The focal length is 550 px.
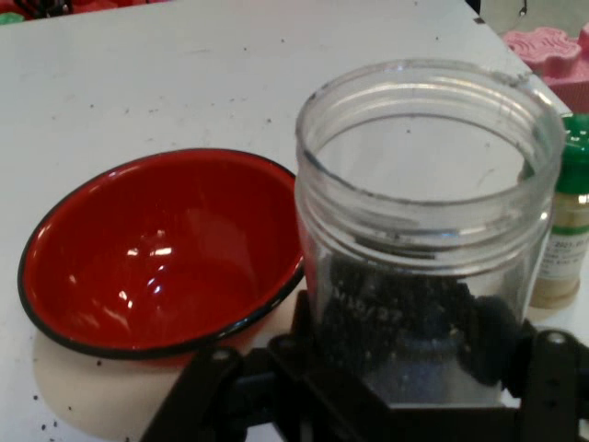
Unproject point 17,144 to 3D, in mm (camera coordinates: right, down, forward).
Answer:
(-243, -68, 494)

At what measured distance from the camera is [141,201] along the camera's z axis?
0.34 metres

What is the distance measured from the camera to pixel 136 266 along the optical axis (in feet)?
1.12

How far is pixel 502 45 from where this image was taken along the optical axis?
53.2cm

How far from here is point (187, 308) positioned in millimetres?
330

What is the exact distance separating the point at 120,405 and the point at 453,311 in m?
0.22

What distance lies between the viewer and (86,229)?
1.066 feet

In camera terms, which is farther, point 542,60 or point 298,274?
point 542,60

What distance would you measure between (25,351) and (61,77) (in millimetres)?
356

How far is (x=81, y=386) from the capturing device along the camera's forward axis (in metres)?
0.30

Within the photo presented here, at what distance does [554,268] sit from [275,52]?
38.5 cm

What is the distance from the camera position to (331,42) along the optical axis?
1.894 feet

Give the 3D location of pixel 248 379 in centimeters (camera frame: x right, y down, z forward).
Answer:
(-1.1, 3.9, 13.5)

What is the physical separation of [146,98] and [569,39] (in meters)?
0.72

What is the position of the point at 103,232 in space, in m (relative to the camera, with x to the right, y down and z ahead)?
(-0.114, 0.007, 0.333)

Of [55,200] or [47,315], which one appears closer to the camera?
[47,315]

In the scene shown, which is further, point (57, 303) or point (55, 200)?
point (55, 200)

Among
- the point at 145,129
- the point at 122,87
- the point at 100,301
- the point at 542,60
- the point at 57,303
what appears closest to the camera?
the point at 57,303

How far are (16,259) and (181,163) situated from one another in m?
0.14

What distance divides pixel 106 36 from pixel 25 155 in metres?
0.23

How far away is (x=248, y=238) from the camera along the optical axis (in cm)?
33.7

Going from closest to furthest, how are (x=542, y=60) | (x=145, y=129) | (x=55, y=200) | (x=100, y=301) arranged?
(x=100, y=301), (x=55, y=200), (x=145, y=129), (x=542, y=60)

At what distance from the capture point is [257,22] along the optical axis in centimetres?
63.6
